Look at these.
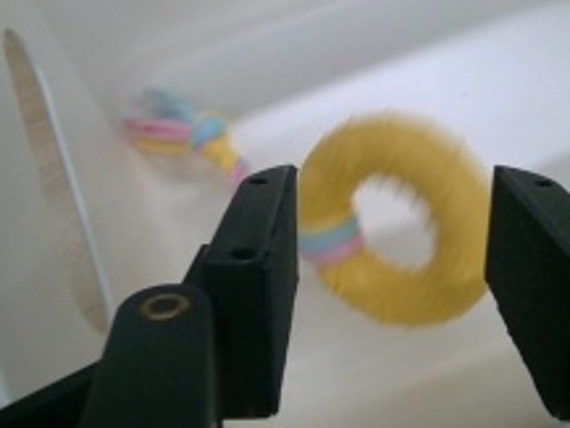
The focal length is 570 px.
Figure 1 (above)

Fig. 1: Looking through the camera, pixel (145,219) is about 23 cm away.
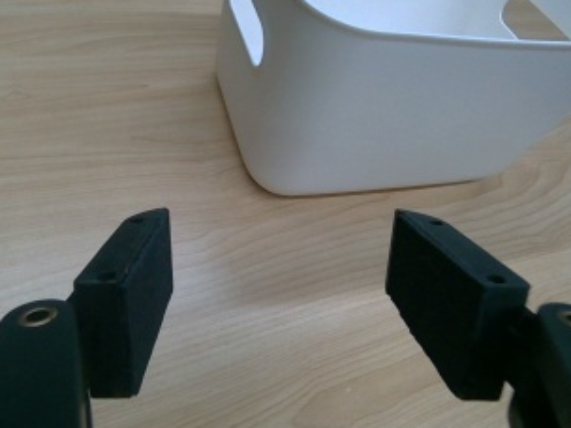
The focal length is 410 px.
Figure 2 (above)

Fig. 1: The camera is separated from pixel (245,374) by 8 cm.
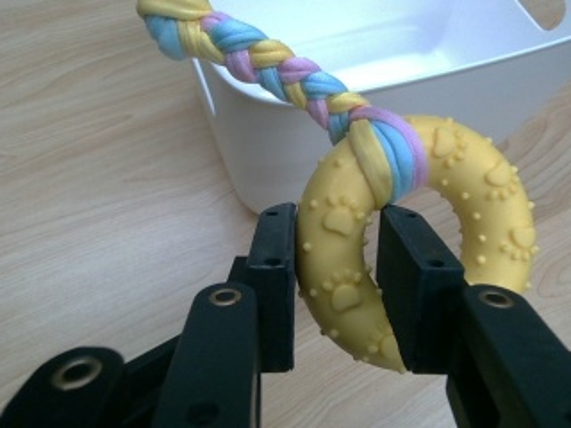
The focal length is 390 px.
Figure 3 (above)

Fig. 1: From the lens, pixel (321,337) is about 23 cm away.
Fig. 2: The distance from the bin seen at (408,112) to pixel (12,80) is 30 cm.
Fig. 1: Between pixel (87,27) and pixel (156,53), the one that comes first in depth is pixel (87,27).
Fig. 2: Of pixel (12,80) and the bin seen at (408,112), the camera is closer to the bin seen at (408,112).
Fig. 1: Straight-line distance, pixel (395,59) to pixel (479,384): 14 cm.
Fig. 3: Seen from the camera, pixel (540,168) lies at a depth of 34 cm.
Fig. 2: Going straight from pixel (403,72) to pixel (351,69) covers 3 cm.
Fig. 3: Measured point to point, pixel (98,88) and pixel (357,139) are 32 cm apart.
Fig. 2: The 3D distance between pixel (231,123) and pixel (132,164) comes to 8 cm.
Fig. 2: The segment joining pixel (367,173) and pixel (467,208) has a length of 11 cm.
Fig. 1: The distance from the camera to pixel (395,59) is 25 cm.
